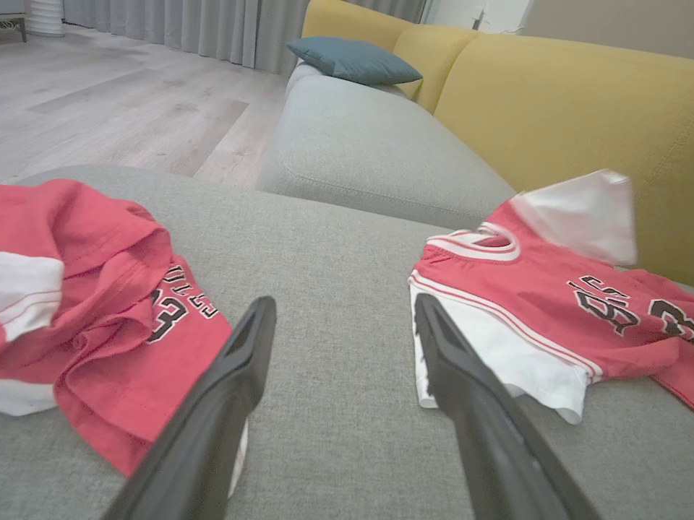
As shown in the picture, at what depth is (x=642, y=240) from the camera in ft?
2.03

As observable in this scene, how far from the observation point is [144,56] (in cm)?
256.9

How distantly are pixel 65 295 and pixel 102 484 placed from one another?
0.345 ft

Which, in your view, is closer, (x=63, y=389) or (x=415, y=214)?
(x=63, y=389)

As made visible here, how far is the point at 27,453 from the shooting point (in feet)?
0.47

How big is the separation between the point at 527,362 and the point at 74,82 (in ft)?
7.54

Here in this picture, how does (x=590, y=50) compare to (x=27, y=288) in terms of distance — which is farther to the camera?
(x=590, y=50)

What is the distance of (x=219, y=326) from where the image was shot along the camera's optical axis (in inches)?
7.93

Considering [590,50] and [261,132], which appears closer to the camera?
[590,50]

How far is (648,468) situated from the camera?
21.1 centimetres

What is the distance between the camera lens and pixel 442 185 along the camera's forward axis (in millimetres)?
660

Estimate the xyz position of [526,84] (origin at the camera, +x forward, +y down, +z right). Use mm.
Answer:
(942, -464, 473)

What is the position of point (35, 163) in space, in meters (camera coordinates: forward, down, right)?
(1.023, -0.290, -0.930)

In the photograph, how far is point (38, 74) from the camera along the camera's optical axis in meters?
1.69

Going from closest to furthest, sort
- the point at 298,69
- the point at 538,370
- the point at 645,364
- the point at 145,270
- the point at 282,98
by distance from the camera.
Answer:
the point at 145,270
the point at 538,370
the point at 645,364
the point at 298,69
the point at 282,98

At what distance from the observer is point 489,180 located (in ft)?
2.52

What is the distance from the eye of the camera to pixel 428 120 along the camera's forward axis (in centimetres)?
119.6

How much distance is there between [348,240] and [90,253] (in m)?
0.21

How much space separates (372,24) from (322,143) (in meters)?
2.25

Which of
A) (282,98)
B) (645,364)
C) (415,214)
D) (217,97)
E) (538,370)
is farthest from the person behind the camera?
(282,98)

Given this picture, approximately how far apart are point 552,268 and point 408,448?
281 millimetres

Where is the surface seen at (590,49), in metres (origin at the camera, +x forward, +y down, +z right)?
(0.811, -0.485, 0.558)

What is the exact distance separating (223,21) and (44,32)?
4.399 feet
